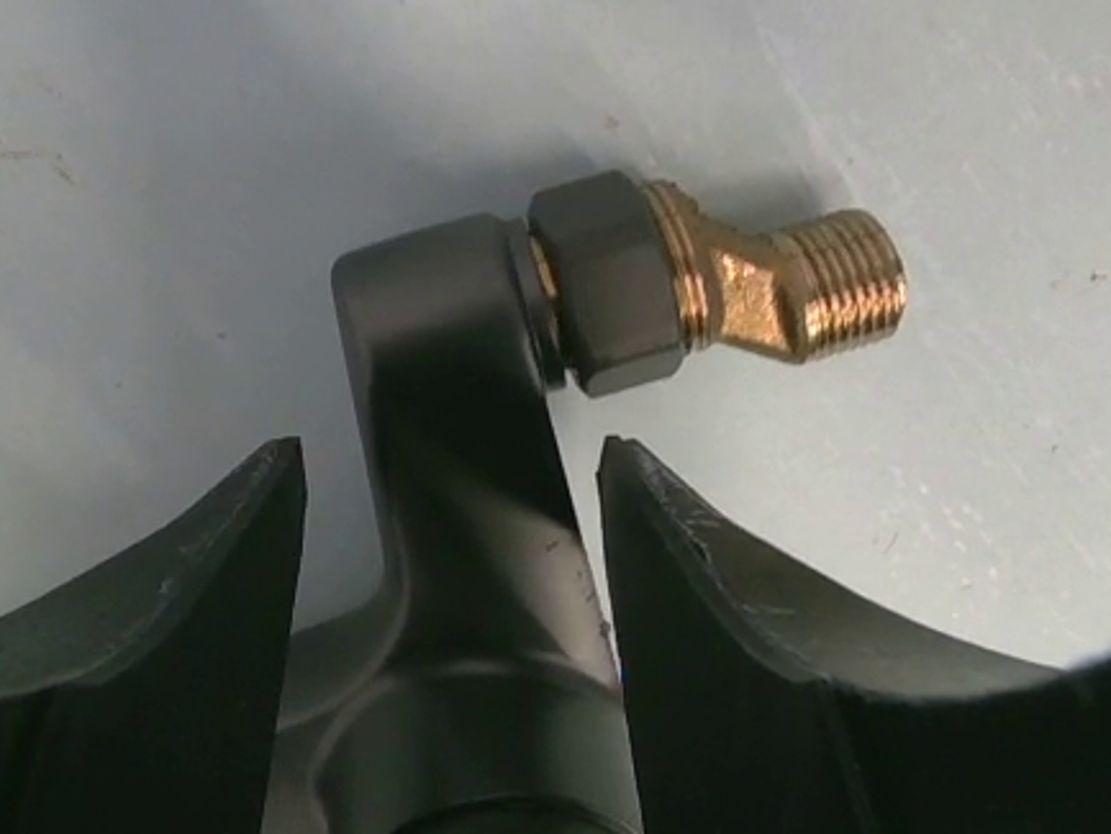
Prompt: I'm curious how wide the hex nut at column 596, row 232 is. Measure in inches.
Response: 0.6 inches

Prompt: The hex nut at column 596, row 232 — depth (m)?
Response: 0.133 metres

